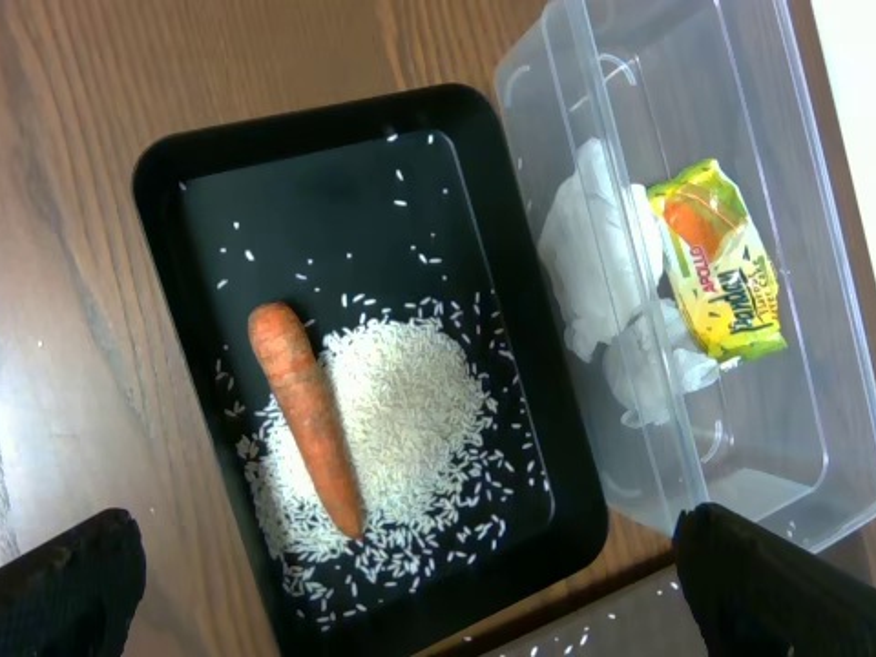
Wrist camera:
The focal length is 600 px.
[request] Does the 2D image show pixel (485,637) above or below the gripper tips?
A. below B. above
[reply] A
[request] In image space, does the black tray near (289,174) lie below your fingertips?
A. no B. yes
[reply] A
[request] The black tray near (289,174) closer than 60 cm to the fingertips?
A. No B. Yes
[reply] B
